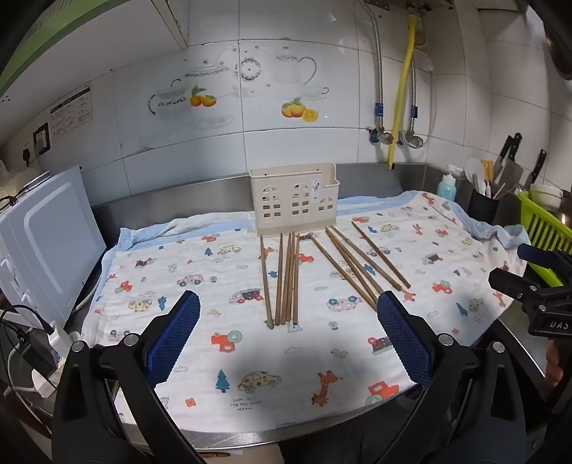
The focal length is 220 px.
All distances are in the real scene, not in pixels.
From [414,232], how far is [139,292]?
62.4cm

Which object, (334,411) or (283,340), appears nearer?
(334,411)

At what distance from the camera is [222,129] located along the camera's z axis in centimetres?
48.2

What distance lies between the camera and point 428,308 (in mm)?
291

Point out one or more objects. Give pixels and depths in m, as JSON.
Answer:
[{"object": "cream holder", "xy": [295, 200], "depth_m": 0.461}]

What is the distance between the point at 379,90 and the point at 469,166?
36.9 centimetres

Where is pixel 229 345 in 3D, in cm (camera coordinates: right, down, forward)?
(-8.0, 15.5, 26.2)

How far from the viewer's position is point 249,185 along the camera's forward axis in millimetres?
543

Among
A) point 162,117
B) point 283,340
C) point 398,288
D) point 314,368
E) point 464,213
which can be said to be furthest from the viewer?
point 464,213

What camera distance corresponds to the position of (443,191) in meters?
0.563

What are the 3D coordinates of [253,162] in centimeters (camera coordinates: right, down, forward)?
(-9.0, -17.5, 54.7)

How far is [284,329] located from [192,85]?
543 millimetres

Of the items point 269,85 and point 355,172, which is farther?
point 355,172

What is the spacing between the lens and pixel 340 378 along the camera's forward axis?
217mm

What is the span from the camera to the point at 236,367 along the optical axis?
23.4 centimetres

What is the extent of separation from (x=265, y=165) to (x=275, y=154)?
0.038 m

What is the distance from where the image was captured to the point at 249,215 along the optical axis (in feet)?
1.853

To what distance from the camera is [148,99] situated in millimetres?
380
